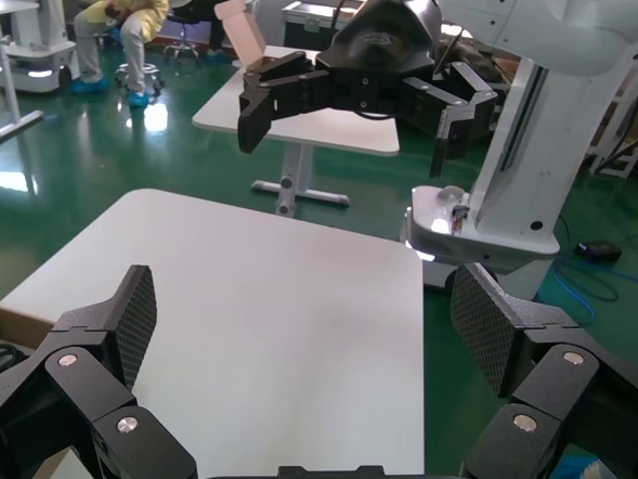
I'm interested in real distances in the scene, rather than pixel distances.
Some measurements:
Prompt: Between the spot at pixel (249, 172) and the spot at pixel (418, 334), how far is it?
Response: 2.28m

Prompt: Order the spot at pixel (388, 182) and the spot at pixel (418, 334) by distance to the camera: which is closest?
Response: the spot at pixel (418, 334)

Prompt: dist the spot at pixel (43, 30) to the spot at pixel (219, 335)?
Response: 3.79m

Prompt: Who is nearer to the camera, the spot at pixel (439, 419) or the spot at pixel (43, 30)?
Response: the spot at pixel (439, 419)

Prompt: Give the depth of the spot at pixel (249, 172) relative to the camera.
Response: 2.84m

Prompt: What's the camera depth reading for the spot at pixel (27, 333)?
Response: 0.56m

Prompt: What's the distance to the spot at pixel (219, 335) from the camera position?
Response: 0.64m

